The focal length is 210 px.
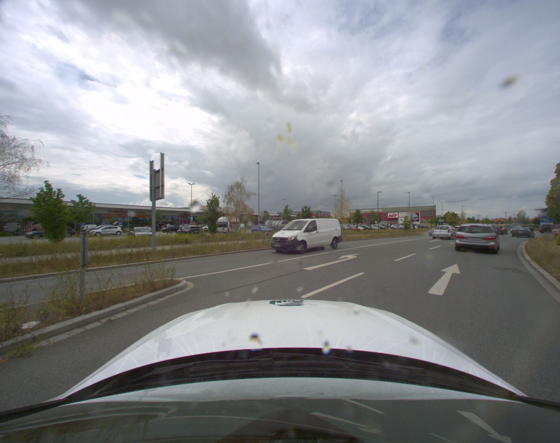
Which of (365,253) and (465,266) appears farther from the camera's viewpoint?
(365,253)

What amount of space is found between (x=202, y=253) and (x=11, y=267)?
6.13 metres

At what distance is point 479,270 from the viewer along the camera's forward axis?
6840mm

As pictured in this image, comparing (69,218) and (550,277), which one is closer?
(550,277)

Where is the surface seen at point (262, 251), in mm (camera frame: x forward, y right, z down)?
(11959, -1232, 1752)

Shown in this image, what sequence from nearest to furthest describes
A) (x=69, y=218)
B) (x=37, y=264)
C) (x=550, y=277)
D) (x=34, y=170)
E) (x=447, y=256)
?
(x=550, y=277)
(x=37, y=264)
(x=447, y=256)
(x=34, y=170)
(x=69, y=218)

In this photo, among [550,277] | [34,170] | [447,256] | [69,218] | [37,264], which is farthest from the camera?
[69,218]

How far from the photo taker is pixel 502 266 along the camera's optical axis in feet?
24.9

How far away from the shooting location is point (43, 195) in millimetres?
15225

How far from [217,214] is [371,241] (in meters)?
17.0

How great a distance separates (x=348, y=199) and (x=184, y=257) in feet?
88.1

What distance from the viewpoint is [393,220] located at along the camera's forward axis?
173ft

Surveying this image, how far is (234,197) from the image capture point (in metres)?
21.2

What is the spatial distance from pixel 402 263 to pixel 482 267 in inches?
97.4

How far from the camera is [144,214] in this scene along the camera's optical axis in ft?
188

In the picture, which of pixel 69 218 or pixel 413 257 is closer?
pixel 413 257

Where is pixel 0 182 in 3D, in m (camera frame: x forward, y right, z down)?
(10.33, -13.98, -1.86)

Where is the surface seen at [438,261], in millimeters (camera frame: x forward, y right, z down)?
(8267, 6116, 1618)

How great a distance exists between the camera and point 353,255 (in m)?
9.89

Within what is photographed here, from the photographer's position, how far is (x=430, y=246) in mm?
13832

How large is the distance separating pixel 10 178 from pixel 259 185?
74.1ft

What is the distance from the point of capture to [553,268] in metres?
5.95

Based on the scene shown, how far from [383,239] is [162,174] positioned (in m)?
21.1
